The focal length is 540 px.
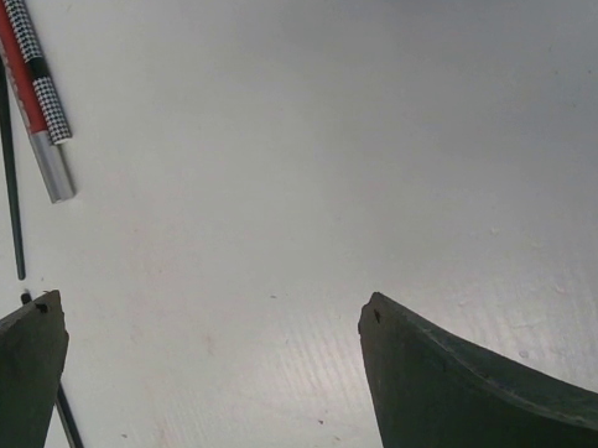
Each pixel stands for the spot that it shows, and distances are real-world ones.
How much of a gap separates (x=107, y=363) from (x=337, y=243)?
172 millimetres

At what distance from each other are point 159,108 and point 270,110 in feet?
0.195

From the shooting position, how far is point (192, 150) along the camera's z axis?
249 mm

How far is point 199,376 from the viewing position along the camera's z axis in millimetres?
280

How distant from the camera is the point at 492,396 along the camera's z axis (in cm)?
8.4

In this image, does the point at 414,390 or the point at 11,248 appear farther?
the point at 11,248

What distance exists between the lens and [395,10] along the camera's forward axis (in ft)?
0.658

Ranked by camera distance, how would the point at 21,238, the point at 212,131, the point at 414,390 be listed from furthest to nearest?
the point at 21,238 → the point at 212,131 → the point at 414,390

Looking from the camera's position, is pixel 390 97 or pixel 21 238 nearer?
pixel 390 97

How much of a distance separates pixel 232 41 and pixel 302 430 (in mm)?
184

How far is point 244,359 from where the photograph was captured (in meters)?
0.265

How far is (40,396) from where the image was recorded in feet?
0.385

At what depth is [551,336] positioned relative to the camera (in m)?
0.206

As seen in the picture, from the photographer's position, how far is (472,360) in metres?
0.101

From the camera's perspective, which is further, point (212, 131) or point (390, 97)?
point (212, 131)

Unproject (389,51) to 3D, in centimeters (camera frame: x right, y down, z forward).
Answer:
(3.2, -6.3, 20.5)

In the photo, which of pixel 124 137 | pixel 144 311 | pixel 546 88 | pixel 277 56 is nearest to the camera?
pixel 546 88

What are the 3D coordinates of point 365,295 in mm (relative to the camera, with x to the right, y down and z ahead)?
(27, 30, 231)

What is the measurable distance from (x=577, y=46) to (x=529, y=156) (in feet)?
0.119

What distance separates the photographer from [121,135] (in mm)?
264

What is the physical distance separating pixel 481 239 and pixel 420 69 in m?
0.066

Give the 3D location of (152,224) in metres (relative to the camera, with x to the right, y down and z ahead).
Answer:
(-0.076, 0.000, 0.269)

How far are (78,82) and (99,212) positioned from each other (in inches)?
2.75
